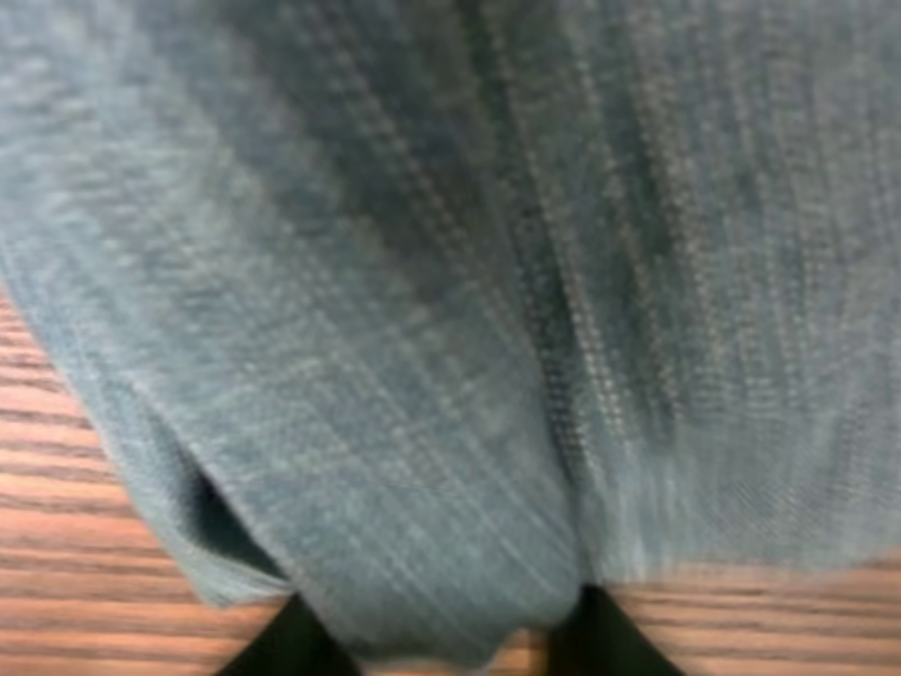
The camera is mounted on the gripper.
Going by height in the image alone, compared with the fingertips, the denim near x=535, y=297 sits higher.
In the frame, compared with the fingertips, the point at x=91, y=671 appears lower.
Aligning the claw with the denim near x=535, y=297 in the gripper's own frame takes 1.1 centimeters to the right and 4.1 centimeters up.
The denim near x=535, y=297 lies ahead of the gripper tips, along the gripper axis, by 0.6 centimeters.
